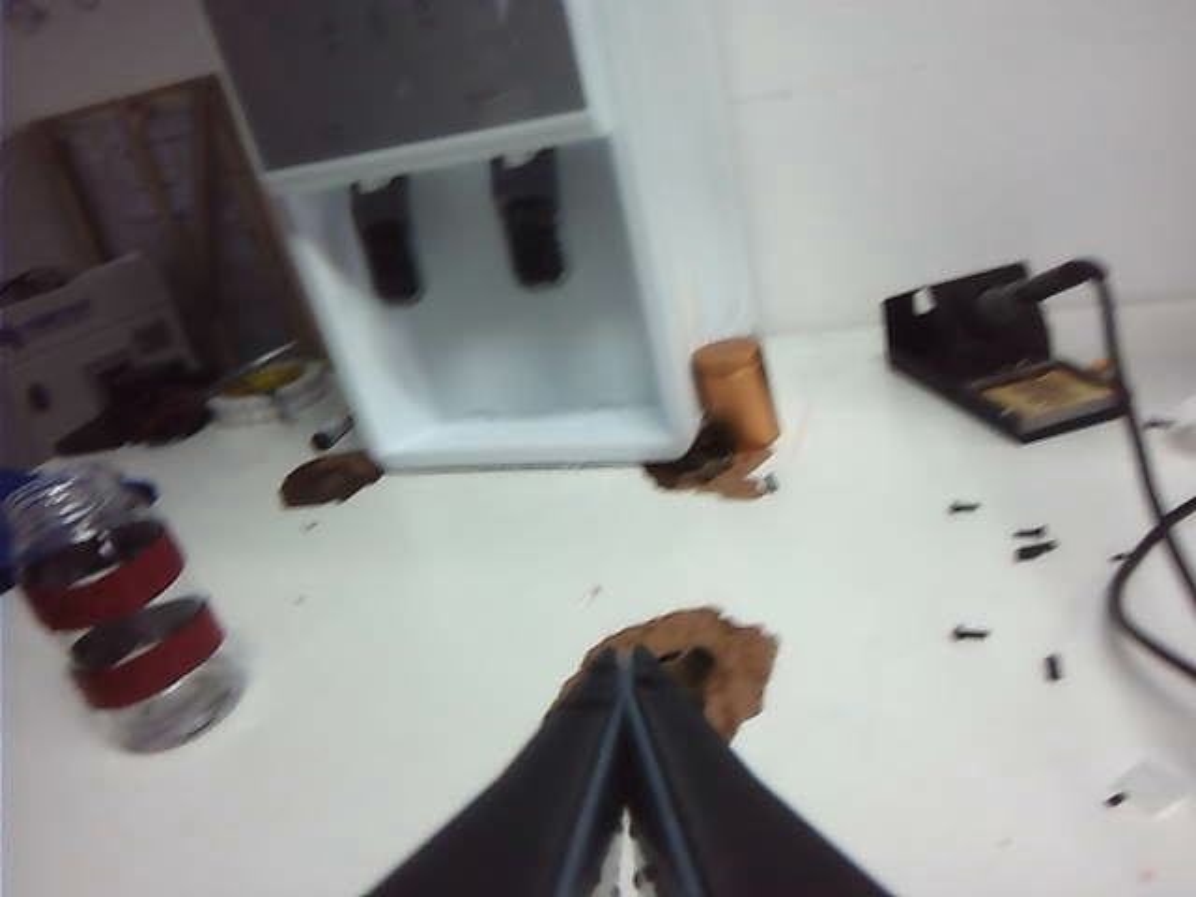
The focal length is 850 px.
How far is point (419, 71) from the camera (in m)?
0.469
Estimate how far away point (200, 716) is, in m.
0.393
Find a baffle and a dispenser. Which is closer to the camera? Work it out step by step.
Baffle: at (529, 215), depth ≈ 50.0 cm
Dispenser: at (469, 382), depth ≈ 63.4 cm
Depths: 50.0 < 63.4
Answer: baffle
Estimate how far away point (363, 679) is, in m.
0.408
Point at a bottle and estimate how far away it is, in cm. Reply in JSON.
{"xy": [122, 608], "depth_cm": 36.3}
